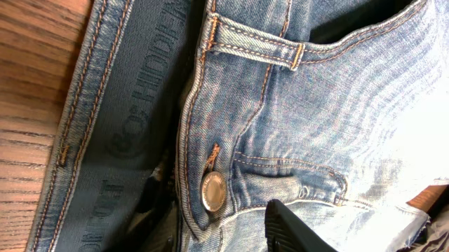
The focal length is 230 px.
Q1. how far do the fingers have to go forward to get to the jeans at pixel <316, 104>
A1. Roughly 0.071 meters.

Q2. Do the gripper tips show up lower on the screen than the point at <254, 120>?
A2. Yes.

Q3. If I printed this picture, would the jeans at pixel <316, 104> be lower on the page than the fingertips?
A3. No.

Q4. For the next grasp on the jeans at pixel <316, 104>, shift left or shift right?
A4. Right.

